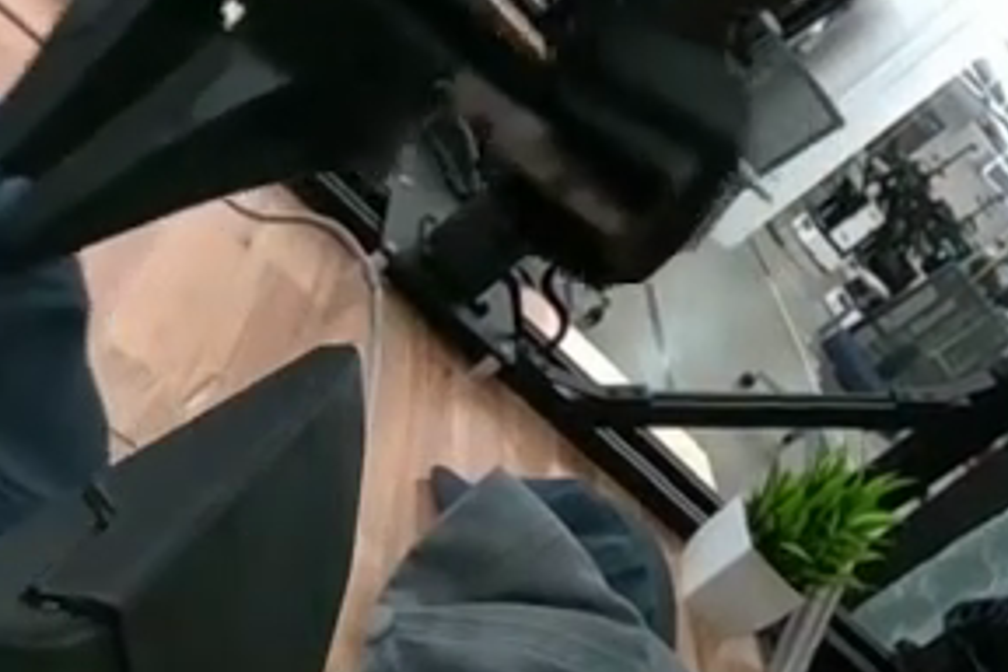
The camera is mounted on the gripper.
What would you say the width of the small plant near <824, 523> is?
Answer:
95 millimetres
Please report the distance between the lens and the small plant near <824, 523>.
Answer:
Looks like 793 millimetres.
